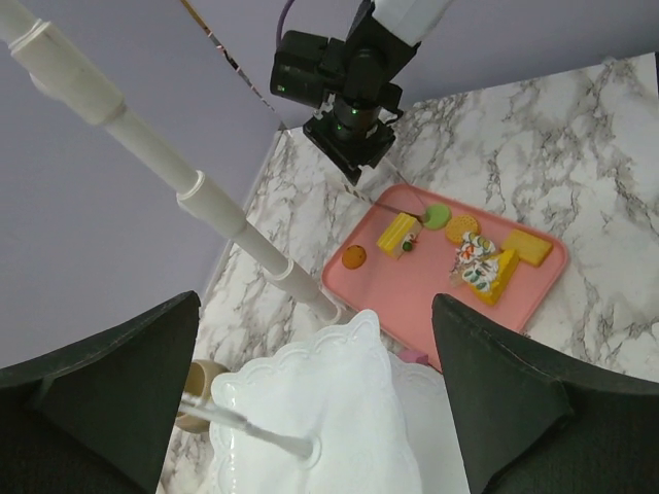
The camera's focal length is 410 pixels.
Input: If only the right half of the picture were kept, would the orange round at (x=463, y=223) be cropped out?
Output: No
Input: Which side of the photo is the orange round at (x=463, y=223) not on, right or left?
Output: Left
